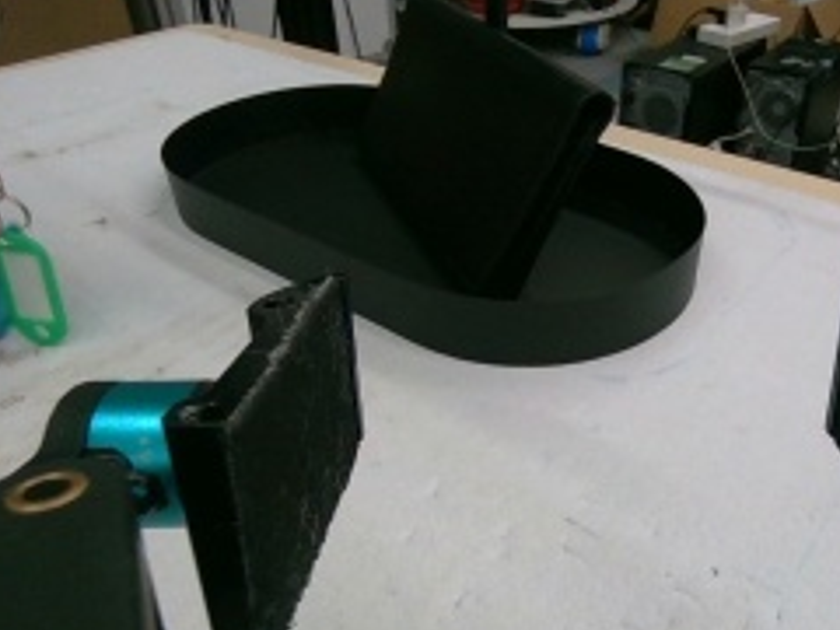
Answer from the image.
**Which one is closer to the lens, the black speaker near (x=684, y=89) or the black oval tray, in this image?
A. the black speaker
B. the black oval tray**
B. the black oval tray

